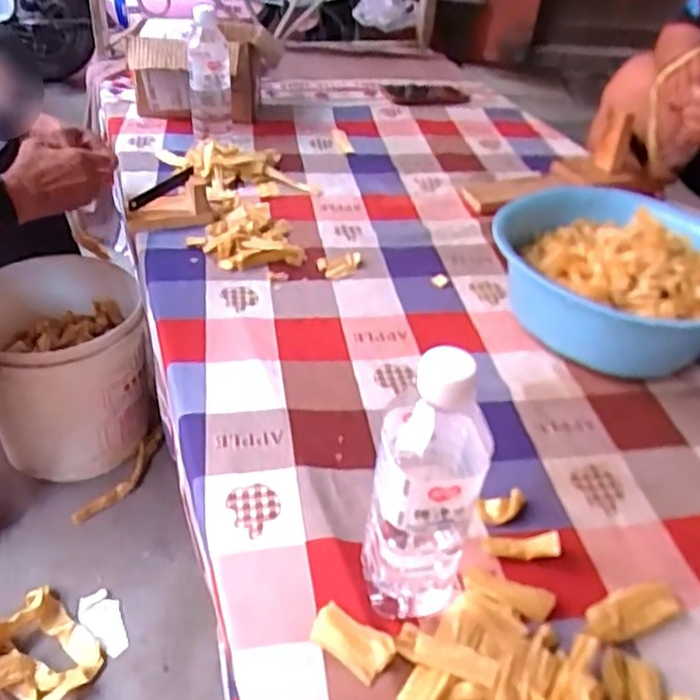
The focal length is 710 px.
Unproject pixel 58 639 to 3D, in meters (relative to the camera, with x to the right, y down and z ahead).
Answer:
(-0.347, 0.343, 0.830)

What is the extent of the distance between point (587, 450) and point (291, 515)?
0.280m

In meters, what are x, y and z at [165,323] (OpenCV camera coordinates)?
(-0.201, -0.029, 0.763)

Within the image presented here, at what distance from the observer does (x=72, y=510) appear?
988 mm

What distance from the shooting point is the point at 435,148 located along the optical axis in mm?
1146

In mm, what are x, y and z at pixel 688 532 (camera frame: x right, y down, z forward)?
(269, 145, 574)

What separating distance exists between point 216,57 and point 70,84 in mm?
1536

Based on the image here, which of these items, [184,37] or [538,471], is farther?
[184,37]

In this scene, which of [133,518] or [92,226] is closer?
[133,518]

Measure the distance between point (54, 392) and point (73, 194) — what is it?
0.894 ft

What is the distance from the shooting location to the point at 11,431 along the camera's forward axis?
990 millimetres

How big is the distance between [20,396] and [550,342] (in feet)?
2.248

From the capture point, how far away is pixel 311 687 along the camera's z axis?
44.8 cm

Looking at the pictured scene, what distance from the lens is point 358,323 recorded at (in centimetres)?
77.1

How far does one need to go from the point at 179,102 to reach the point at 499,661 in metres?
0.958

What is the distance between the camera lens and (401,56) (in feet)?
4.755

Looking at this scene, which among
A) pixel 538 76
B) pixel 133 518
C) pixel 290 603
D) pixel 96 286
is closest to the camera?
pixel 290 603

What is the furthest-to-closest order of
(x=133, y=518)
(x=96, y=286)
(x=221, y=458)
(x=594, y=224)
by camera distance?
(x=96, y=286), (x=133, y=518), (x=594, y=224), (x=221, y=458)

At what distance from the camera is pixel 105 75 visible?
4.364 ft

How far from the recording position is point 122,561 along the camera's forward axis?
3.070 ft

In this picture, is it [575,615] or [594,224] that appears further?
[594,224]

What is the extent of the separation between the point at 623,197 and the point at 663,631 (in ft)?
1.608

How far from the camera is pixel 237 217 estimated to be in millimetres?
901
